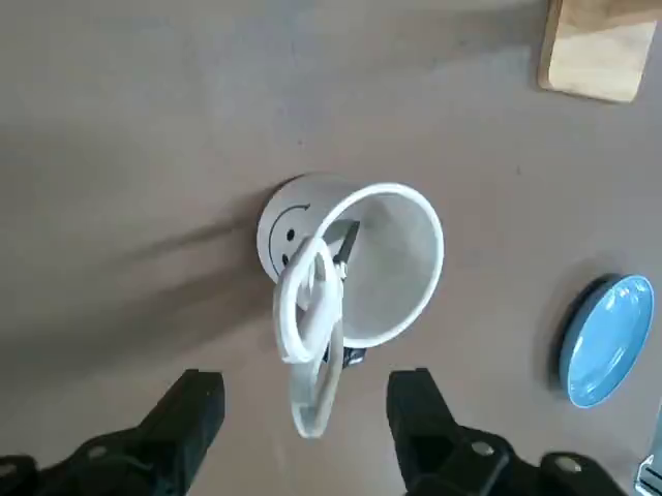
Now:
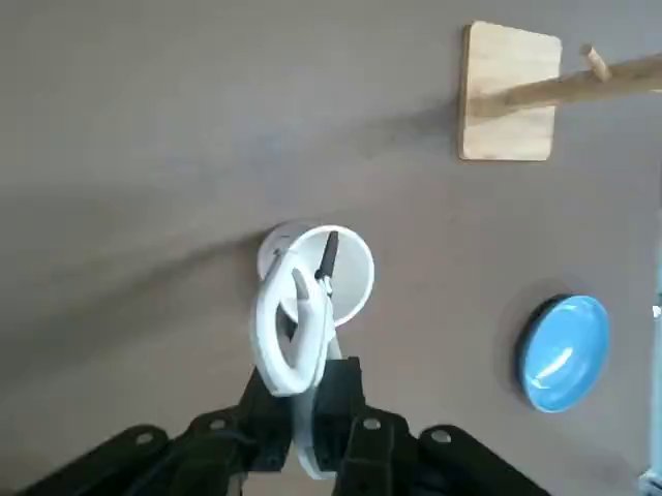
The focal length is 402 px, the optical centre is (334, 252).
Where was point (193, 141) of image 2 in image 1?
out of view
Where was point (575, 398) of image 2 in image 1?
[608, 392]
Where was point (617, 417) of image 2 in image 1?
[633, 409]
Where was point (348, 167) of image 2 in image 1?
[400, 77]
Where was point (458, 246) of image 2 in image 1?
[519, 207]
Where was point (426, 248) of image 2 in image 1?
[483, 207]
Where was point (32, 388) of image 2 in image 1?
out of view
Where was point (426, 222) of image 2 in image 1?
[488, 171]
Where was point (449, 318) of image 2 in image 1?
[496, 300]
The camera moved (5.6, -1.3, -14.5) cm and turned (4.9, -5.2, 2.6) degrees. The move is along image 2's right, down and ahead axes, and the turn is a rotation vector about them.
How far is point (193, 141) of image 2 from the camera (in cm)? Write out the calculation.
In image 1: out of view, so can't triangulate
Depth ≈ 37.3 cm
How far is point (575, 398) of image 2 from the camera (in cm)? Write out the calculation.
In image 1: (608, 392)
Lens distortion: small
Corrected for the turn = (608, 392) rotated by (-4.9, 5.2, -2.6) degrees = (684, 429)
Disparity in x = 684 − 575 = 109 px
Pixels from centre = 684 − 334 = 350 px
Depth = (focal length × move right − pixels from centre × move ahead) / disparity = (402 × 5.6 − 350 × (-14.5)) / 109 = (2251.2 − (-5075)) / 109 = 7326.2 / 109 = 67.2 cm
